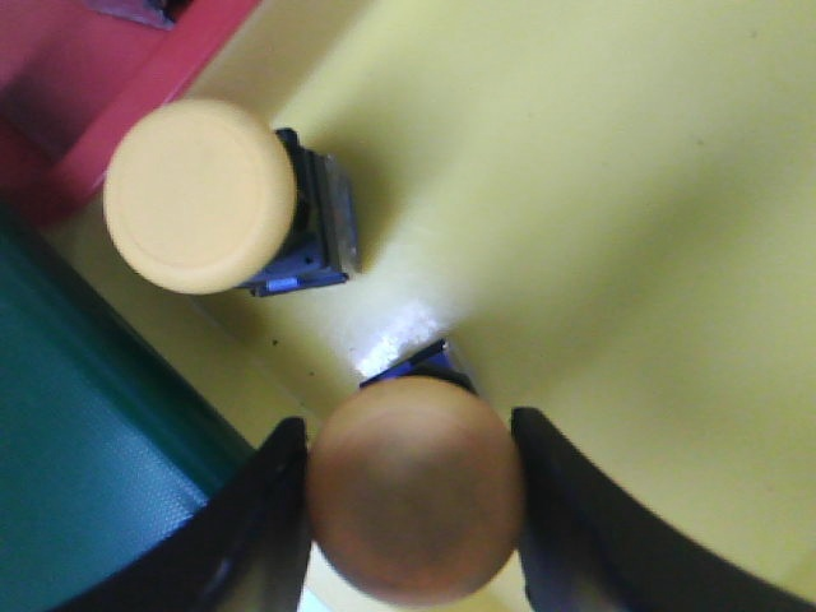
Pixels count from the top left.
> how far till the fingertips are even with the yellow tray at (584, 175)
~8.8 cm
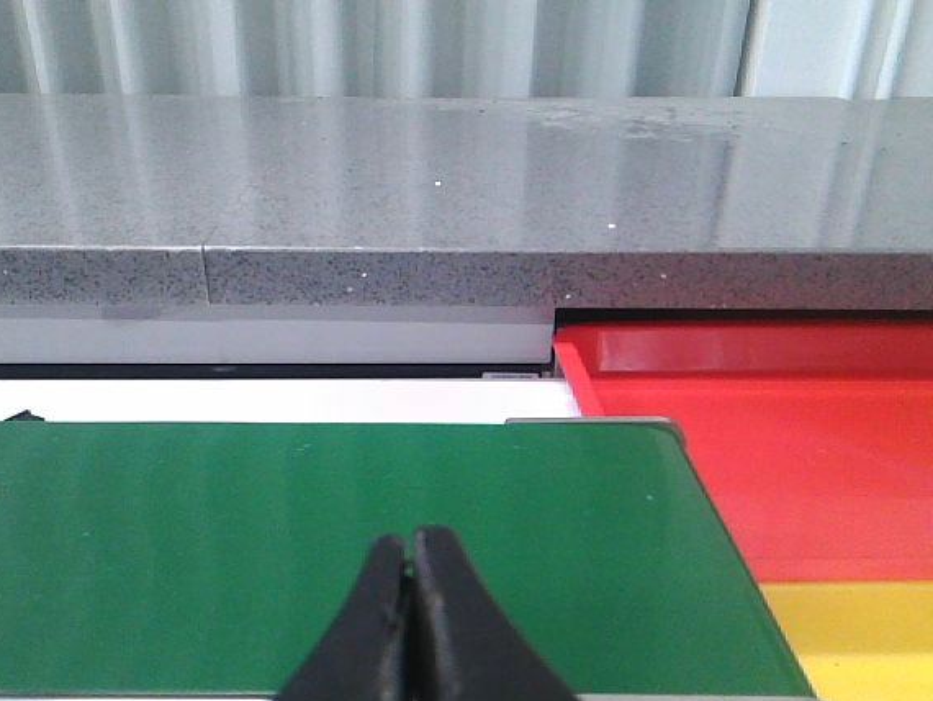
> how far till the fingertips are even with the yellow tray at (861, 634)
~17.7 cm
